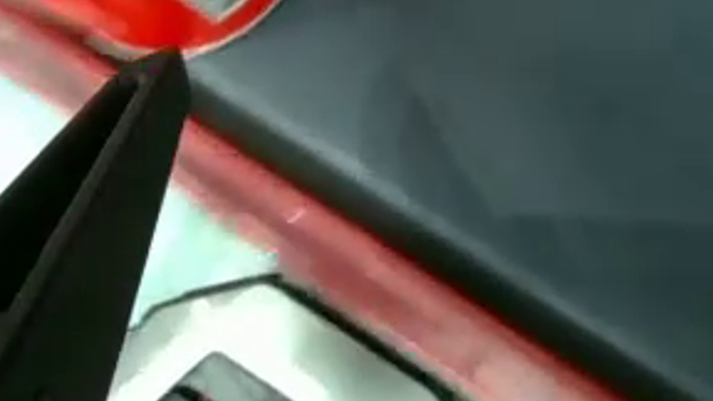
Operator: What depth would a depth sensor at the camera report for the point at (491,100)? Reply in plain English.
Robot: The camera depth at the point at (491,100) is 18 centimeters.
Operator: Report the point-to-point distance between the point at (684,122) and the point at (595,283). Reply in plain English.
Robot: The estimated distance from the point at (595,283) to the point at (684,122) is 4 centimeters.
Operator: depth from camera for the point at (595,283)
Reply in plain English.
Robot: The camera is separated from the point at (595,283) by 17 centimeters.
Operator: Is it more than 20 centimeters from the camera to the point at (701,233)? True or false?
Robot: False
